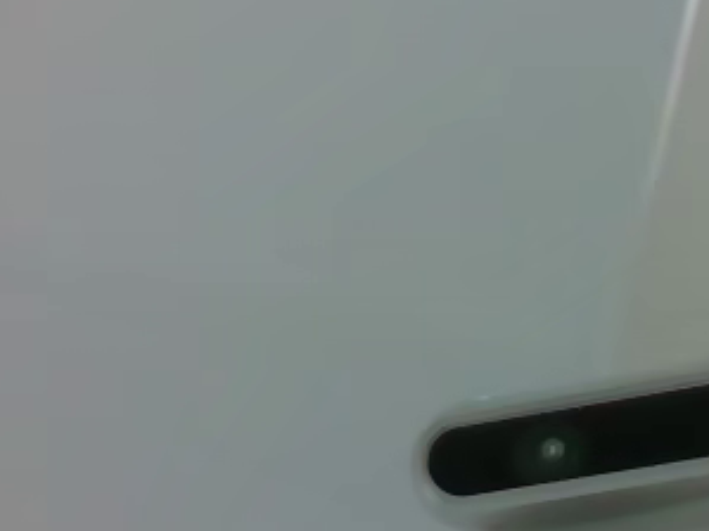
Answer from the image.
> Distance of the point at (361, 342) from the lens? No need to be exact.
78 centimetres.
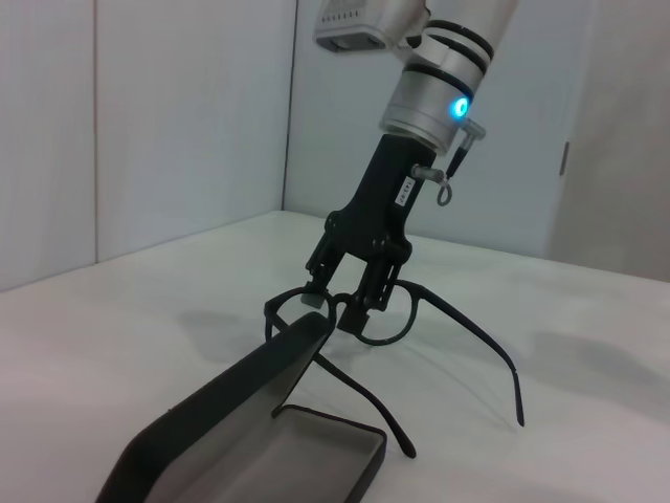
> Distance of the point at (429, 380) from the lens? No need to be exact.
47 centimetres.
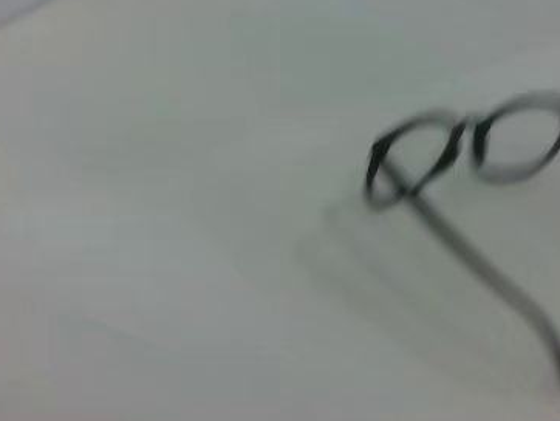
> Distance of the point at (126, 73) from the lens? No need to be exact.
56 centimetres.
